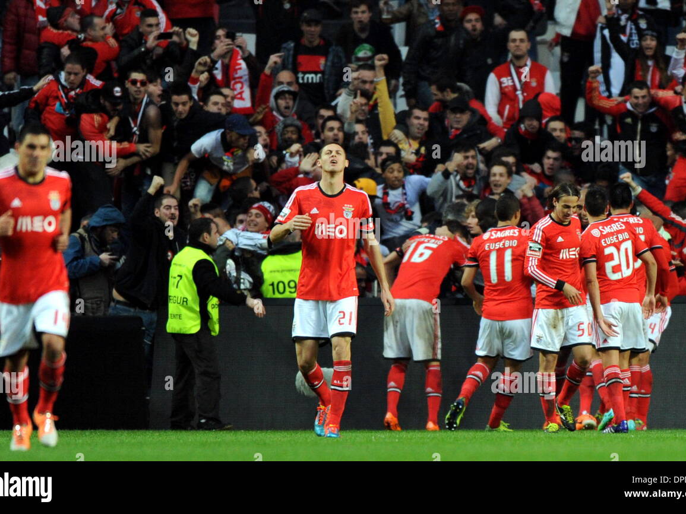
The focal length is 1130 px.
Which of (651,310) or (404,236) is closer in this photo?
(651,310)

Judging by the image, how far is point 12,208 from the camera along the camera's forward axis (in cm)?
843

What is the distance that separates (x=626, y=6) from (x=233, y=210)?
6.73m

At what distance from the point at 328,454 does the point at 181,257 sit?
4737mm

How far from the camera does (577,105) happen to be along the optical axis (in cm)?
1752

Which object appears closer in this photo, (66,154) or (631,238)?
(631,238)

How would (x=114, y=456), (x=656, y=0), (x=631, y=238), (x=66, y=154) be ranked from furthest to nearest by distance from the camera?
(x=656, y=0), (x=66, y=154), (x=631, y=238), (x=114, y=456)

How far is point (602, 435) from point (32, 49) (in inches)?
387

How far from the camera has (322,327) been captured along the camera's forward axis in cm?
1035

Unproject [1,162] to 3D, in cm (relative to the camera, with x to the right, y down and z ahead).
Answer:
(-415, -115, 1374)

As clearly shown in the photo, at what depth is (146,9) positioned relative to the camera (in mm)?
15575

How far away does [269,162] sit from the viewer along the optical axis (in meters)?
15.3

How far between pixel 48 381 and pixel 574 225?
5543 mm

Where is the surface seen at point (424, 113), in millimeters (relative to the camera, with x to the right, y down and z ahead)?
(1139, -2007, 15776)

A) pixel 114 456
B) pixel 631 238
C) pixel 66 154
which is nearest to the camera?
pixel 114 456

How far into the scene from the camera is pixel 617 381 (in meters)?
10.9

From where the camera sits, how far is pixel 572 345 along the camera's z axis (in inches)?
451

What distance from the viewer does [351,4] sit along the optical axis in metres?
16.9

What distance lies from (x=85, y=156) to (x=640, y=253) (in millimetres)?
7105

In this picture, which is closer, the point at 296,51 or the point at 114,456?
the point at 114,456

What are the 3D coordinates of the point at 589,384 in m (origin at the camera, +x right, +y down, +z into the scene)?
(2.68, 1.38, 12.25)

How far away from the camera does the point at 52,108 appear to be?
14697 mm

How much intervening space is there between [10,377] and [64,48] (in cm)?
764
